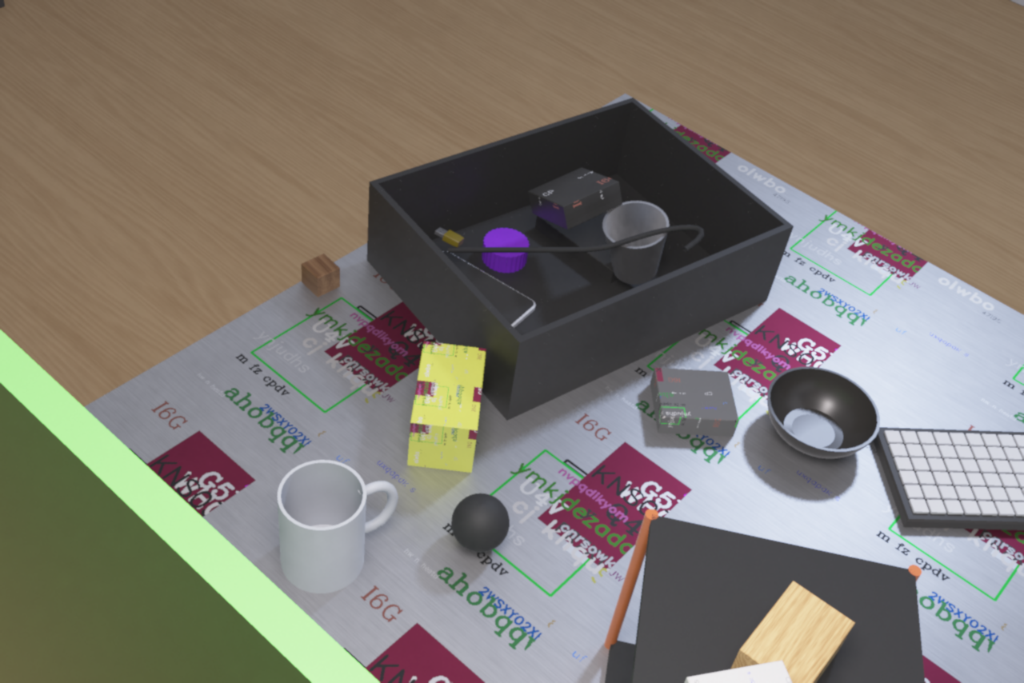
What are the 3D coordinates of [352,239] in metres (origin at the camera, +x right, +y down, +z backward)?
(-0.392, -0.251, -2.840)

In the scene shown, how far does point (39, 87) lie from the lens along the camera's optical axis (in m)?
3.14

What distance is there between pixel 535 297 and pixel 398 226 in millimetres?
196

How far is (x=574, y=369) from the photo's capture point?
1271 millimetres

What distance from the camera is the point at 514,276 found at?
4.665 ft

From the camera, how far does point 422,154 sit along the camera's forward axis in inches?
122.82

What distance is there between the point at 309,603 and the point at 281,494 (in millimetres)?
113

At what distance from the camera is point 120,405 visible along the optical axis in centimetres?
121.2

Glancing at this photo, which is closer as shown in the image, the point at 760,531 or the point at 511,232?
the point at 760,531

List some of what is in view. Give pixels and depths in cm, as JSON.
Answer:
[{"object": "mug", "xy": [326, 506], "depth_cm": 110.9}, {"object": "box", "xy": [446, 407], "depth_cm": 116.8}]

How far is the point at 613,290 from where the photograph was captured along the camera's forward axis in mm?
1423

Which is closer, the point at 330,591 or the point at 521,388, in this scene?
the point at 330,591

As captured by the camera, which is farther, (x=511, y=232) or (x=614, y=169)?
(x=614, y=169)

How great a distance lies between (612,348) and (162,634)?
2.498 ft

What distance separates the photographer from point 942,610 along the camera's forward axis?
114.3cm

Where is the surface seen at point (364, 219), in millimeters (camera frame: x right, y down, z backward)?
(-370, -306, -2899)

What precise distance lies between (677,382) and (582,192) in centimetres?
25.3

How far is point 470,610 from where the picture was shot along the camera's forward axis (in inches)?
42.66
